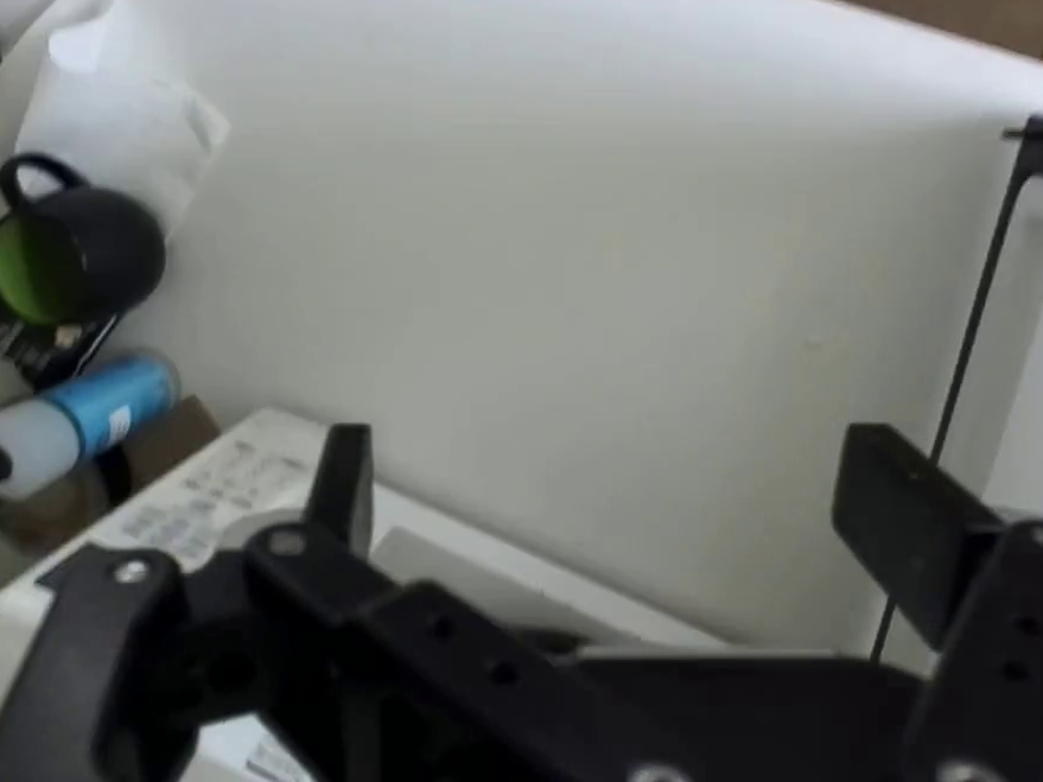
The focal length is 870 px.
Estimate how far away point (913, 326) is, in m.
0.560
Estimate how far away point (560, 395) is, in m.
0.654
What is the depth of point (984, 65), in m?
0.503
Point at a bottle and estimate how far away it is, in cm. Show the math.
Location: (44, 433)
Edges: (44, 392), (84, 458)
Span in the image = sqrt((84 - 44)^2 + (458 - 392)^2) = 77 px
Real span: about 5.8 cm
Distance from the camera = focal length * real span / span in the image = 870 * 5.8 / 77 = 65.5 cm
